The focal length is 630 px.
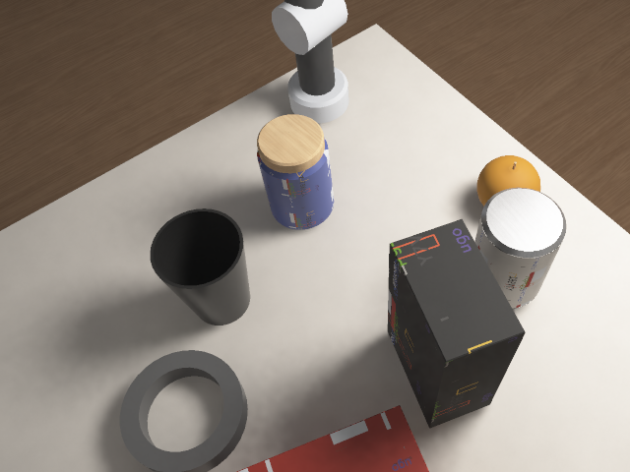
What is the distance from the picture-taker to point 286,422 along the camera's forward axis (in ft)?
1.904

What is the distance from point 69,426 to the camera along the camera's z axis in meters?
0.598

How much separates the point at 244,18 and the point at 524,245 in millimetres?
1820

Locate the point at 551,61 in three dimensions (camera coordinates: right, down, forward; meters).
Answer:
(0.735, -0.543, 1.920)

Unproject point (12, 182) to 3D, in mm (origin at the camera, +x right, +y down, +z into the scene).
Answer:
(-855, -152, 1845)

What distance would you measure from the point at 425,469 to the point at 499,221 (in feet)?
0.710

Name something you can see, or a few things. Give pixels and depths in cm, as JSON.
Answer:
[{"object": "cup", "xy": [202, 261], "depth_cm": 63.8}, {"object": "jar", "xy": [295, 171], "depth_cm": 60.1}, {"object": "box", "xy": [449, 322], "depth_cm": 43.6}]

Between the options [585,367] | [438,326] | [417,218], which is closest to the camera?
[438,326]

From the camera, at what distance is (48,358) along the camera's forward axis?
0.637 metres

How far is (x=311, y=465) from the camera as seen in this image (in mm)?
494

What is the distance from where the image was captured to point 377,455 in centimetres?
49.2

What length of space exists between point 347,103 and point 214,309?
32.0 centimetres

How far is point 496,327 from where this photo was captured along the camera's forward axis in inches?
16.95

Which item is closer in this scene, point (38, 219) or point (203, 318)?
point (203, 318)

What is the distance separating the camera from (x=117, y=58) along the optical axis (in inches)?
82.06

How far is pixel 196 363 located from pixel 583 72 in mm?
1709

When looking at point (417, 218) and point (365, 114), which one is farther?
point (365, 114)

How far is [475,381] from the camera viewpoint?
0.486 m
